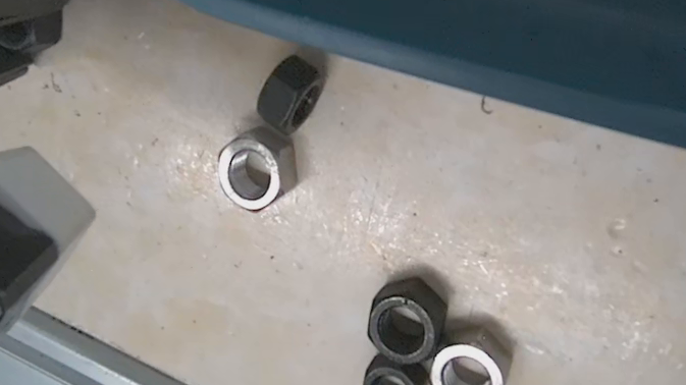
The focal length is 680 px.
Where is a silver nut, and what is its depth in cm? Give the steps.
Pixel: (253, 162)
Edge pixels: (224, 193), (290, 141)
Apparent span = sqrt((290 - 224)^2 + (193 - 141)^2) = 84 px
True span ≈ 3.0 cm
Distance from the camera = focal length * true span / apparent span = 680 * 3.0 / 84 = 24.3 cm
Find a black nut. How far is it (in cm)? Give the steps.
Pixel: (409, 311)
Edge pixels: (392, 360), (421, 279)
Apparent span = sqrt((421 - 392)^2 + (360 - 279)^2) = 86 px
True span ≈ 2.8 cm
Distance from the camera = focal length * true span / apparent span = 680 * 2.8 / 86 = 22.1 cm
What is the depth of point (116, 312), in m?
0.29
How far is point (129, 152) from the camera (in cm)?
26.7
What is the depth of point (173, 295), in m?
0.28
